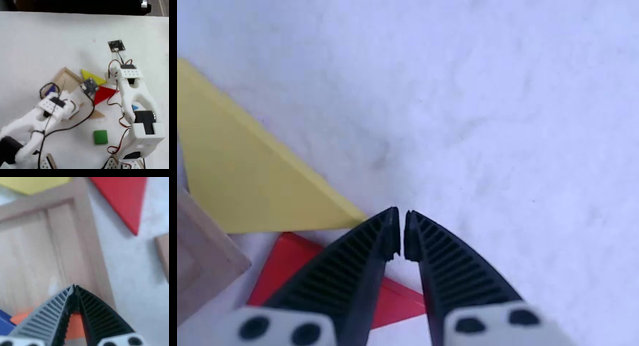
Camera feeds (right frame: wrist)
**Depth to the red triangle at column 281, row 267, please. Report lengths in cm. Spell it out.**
thirteen centimetres

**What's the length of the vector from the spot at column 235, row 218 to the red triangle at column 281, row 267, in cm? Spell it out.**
three centimetres

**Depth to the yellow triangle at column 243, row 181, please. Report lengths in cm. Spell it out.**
thirteen centimetres

